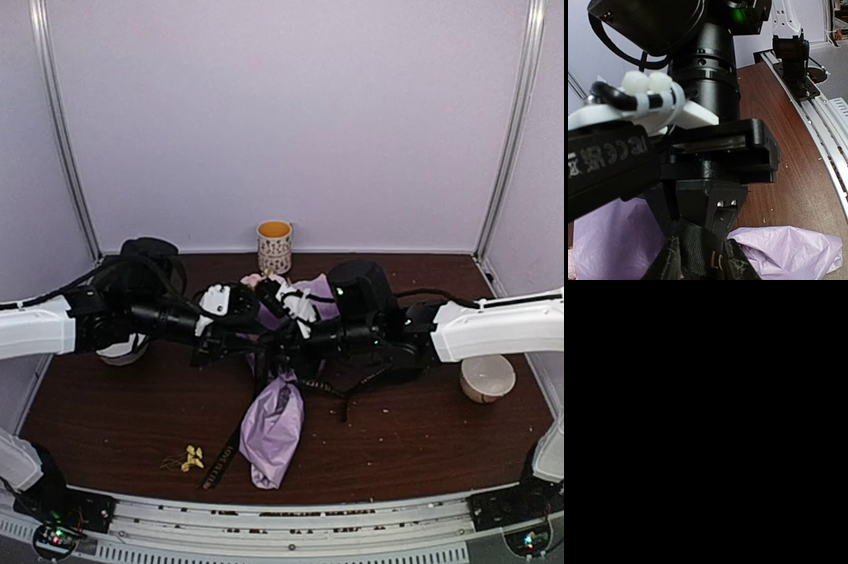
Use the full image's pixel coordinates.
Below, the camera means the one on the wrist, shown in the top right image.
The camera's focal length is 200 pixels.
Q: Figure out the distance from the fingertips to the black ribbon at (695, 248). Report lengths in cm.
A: Distance is 0.3cm.
